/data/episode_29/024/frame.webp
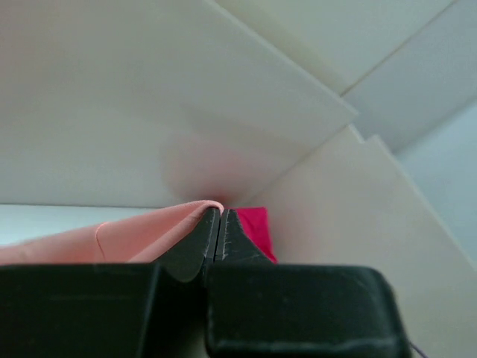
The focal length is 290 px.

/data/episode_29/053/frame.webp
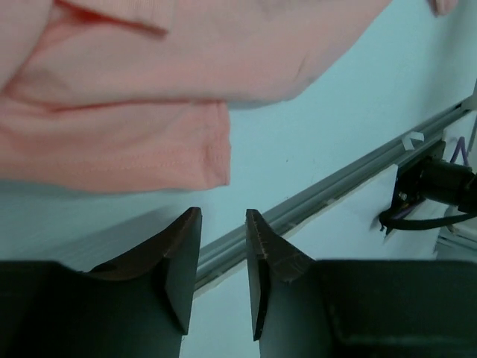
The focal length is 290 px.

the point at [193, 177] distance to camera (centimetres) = 17.5
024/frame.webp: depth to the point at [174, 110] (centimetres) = 56.6
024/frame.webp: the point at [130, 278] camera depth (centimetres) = 3.3
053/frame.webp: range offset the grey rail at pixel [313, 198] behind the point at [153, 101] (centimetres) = 13.4
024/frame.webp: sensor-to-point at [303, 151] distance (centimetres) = 93.1
